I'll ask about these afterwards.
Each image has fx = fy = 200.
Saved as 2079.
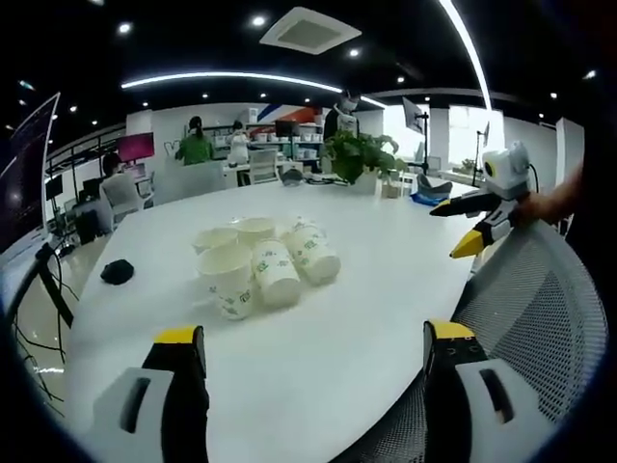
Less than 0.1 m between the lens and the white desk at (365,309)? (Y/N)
N
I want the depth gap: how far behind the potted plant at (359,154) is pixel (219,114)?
approximately 3.366 m
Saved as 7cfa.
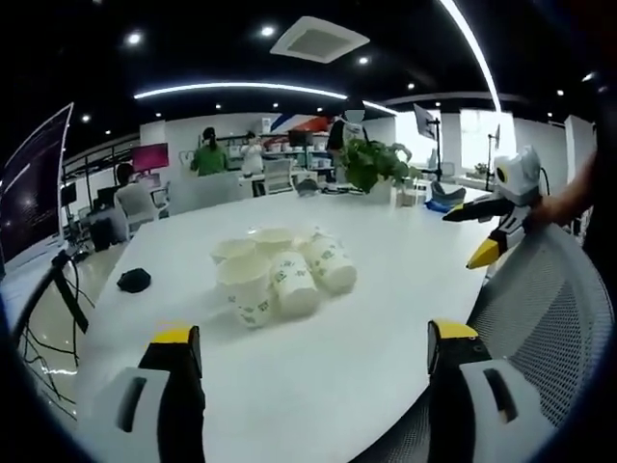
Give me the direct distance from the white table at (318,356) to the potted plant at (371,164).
approximately 0.768 m
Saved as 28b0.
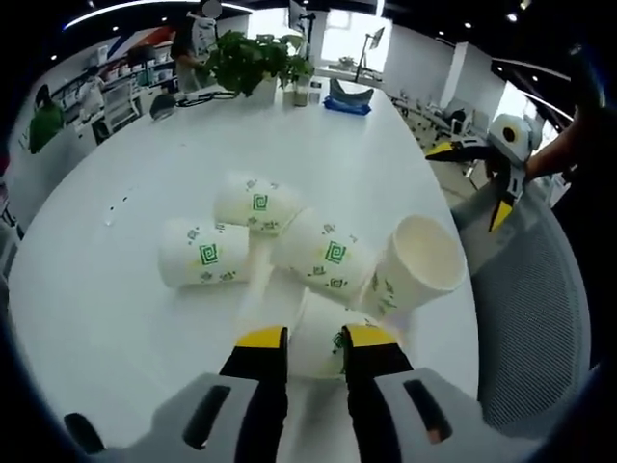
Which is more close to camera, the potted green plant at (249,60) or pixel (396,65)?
the potted green plant at (249,60)
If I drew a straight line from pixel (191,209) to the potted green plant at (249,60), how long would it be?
approximately 0.503 m
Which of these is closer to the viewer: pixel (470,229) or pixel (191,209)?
pixel (191,209)
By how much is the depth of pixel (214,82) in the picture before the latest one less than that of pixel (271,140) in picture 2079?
2.435 m
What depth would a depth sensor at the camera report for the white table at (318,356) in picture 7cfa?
approximately 0.206 m
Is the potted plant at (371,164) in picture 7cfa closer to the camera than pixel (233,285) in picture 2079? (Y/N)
N
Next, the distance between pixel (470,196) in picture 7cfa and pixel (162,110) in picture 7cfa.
approximately 5.329 m
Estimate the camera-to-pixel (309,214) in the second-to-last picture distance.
approximately 0.777 m
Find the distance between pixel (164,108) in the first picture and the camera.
approximately 3.058 m
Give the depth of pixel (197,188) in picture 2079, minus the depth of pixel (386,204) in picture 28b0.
0.675 m
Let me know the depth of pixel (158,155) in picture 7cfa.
approximately 2.047 m
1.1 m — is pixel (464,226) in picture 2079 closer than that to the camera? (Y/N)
Y
